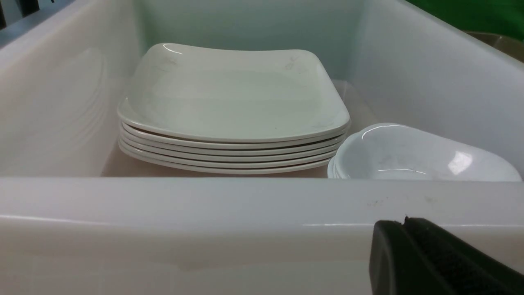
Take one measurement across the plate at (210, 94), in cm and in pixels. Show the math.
Actual span ≈ 24.0 cm
Edge pixels: (129, 89), (341, 100)
Apparent span = √((341 - 129)² + (100 - 89)²) = 212 px
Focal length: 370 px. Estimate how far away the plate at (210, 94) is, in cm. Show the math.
Distance from the camera = focal length · actual span / apparent span = 370 · 24.0 / 212 = 41.9 cm
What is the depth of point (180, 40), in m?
0.582
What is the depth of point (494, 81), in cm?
31.4
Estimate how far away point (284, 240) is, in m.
0.143
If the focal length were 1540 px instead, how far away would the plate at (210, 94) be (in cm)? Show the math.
Distance from the camera = focal length · actual span / apparent span = 1540 · 24.0 / 212 = 174.3 cm
